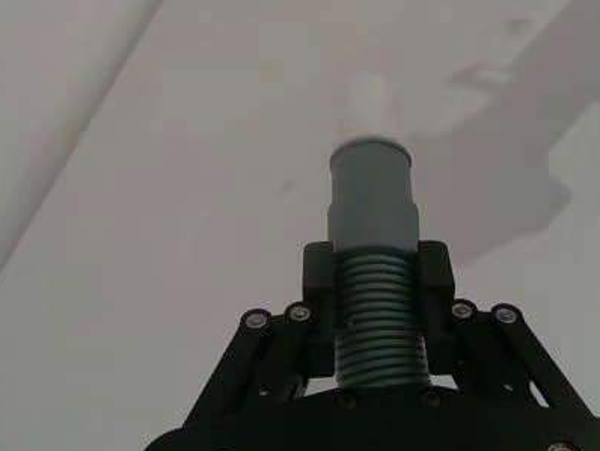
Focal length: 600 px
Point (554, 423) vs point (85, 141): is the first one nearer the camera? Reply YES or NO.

YES

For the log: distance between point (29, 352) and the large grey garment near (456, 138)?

There isn't a large grey garment in this view.

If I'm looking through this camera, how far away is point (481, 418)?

approx. 10.0 cm

